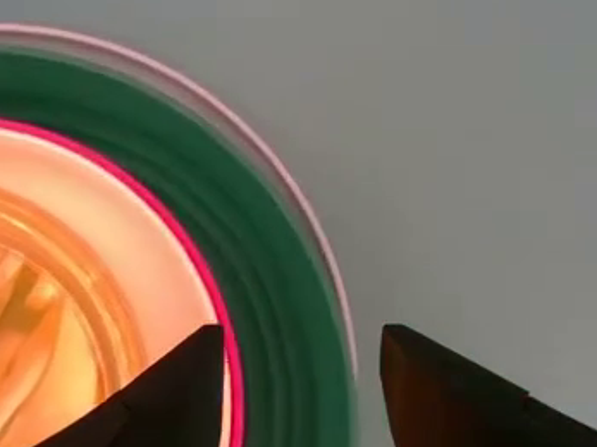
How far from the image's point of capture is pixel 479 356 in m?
0.228

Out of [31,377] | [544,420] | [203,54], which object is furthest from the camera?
[203,54]

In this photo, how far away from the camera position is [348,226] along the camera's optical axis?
0.736ft

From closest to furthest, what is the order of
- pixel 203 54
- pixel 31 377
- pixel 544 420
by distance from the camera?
pixel 544 420 → pixel 31 377 → pixel 203 54

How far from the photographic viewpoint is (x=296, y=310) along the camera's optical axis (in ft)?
0.629

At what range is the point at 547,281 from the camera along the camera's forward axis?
0.774ft

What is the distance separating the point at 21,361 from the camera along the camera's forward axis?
17.7 cm

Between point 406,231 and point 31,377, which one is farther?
point 406,231

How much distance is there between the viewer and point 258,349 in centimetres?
18.9

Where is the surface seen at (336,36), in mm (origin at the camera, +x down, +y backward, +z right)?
(-76, -233, 15)

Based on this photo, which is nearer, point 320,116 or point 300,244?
point 300,244

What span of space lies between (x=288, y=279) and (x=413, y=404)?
0.106 metres

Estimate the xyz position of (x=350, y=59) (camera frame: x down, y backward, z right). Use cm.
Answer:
(-6.7, -23.3, 2.0)

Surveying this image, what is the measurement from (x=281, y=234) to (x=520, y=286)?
10.8 cm

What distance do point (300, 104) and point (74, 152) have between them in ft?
0.302

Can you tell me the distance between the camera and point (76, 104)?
0.183 meters

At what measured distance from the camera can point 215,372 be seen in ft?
0.293

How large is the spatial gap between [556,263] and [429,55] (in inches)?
3.96

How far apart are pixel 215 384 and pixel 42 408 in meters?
0.118

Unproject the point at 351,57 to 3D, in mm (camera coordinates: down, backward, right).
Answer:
(-68, -233, 21)

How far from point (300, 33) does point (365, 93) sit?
0.119ft

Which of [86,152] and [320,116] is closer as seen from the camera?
[86,152]

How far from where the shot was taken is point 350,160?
228 millimetres
